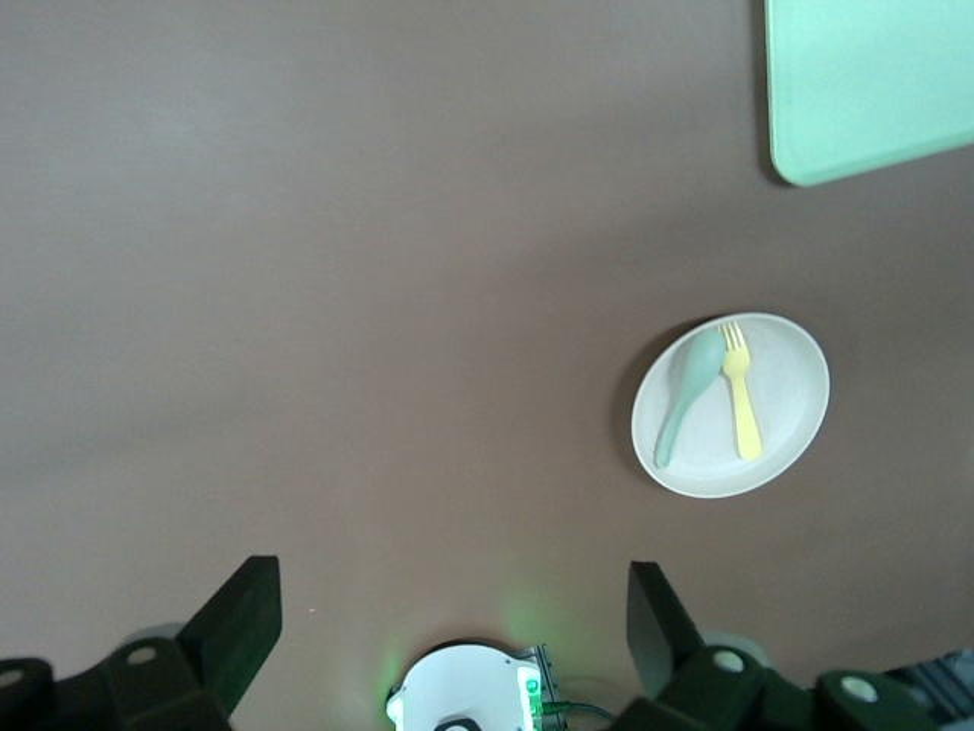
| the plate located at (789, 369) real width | 20.0 cm. |
